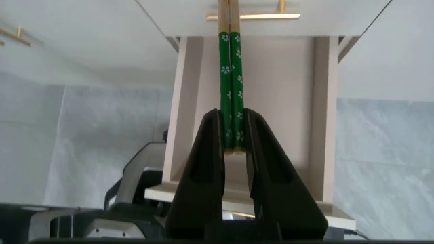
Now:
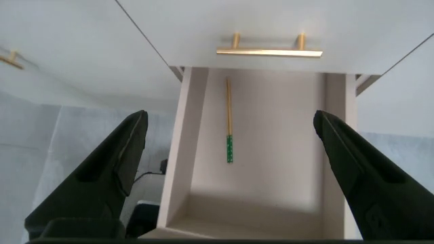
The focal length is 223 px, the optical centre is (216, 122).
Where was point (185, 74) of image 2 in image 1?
[181, 45]
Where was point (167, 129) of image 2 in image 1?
[168, 104]
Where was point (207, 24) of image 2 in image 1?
out of view
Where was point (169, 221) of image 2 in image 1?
[172, 176]
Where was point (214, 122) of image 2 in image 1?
[210, 90]
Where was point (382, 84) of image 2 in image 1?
[364, 45]
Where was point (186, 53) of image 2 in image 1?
[180, 22]
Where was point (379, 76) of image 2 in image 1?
[358, 37]
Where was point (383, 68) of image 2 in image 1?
[361, 28]
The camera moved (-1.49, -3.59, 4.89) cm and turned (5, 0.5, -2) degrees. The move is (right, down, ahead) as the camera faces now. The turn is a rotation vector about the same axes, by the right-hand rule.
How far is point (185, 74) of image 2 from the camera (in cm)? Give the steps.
In image 1: (181, 45)
Lens distortion: small
With the camera's turn undone = (181, 45) rotated by (-5, -0.5, 2) degrees = (182, 65)
Disparity in y = 65 - 74 = -9 px, too small to triangulate
Depth by eye ≈ 50.7 cm
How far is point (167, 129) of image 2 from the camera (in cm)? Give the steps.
In image 1: (168, 104)
Lens distortion: small
With the camera's turn undone = (168, 104) rotated by (-5, -0.5, 2) degrees = (166, 122)
Disparity in y = 122 - 129 = -7 px, too small to triangulate
Depth by eye ≈ 105.1 cm
